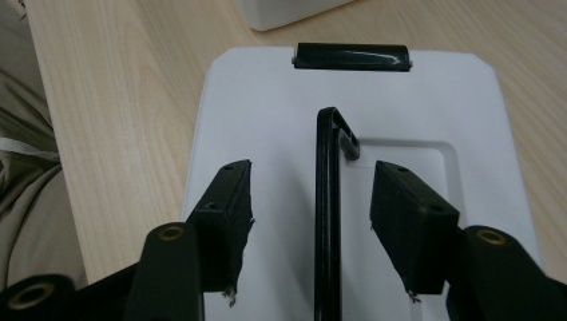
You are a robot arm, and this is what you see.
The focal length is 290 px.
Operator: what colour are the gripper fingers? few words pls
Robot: Black
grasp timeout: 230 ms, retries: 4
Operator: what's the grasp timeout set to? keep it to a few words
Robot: 230 ms
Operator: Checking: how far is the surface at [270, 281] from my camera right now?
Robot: 0.148 meters or so.
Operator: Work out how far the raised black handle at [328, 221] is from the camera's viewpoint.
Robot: Looks like 0.092 meters.
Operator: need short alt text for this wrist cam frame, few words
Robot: Gripper over a lidded container's handle
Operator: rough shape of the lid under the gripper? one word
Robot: Rectangular
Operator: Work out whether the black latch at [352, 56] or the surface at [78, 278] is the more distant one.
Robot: I'd go with the surface at [78, 278].
